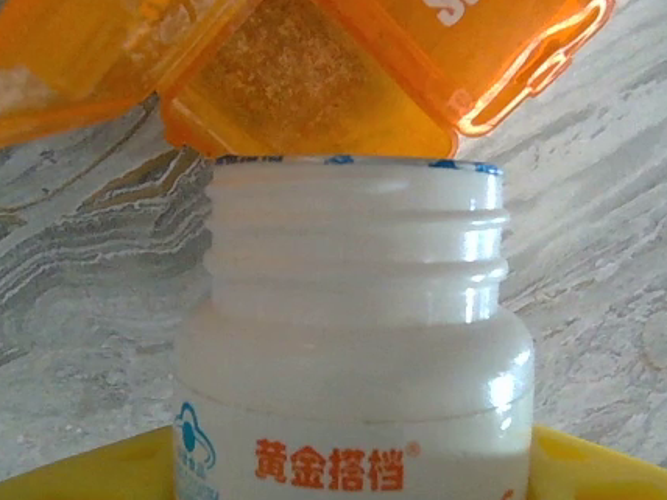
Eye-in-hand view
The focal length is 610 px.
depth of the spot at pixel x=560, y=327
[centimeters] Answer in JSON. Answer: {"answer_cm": 14.9}
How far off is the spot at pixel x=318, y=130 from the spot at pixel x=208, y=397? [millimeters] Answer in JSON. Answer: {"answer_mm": 43}
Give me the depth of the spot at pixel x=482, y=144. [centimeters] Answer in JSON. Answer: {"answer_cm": 11.8}
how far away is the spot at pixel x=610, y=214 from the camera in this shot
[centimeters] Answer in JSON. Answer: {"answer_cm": 13.3}
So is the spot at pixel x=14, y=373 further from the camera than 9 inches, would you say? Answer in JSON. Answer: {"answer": false}
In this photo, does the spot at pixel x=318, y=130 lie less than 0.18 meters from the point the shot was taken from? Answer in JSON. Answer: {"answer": true}
